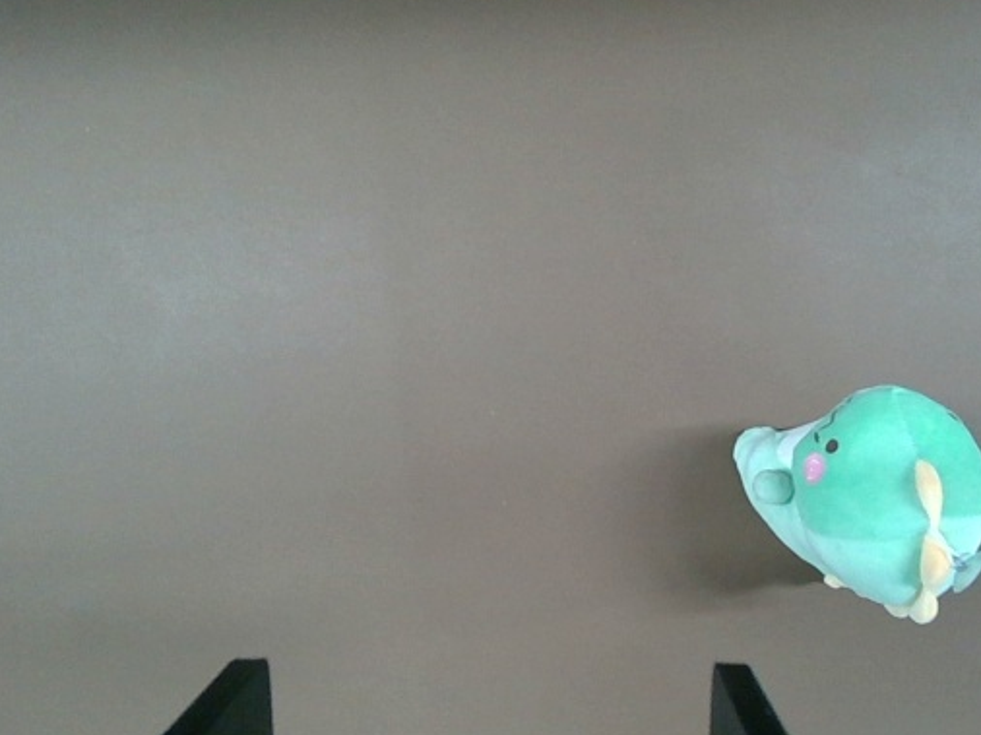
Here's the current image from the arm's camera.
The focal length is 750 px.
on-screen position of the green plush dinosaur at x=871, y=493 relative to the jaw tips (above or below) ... Above.
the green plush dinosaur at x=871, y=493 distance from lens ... 40.0 centimeters.
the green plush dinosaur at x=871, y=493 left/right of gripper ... Right.
